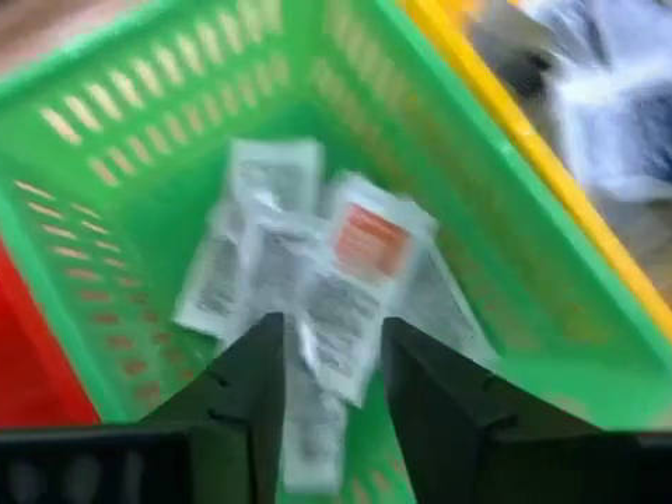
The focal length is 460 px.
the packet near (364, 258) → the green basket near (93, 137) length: 89 millimeters.
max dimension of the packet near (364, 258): 59 millimeters.
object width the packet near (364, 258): 28 millimeters.
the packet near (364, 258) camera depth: 136 millimeters.
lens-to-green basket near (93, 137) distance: 136 millimeters.
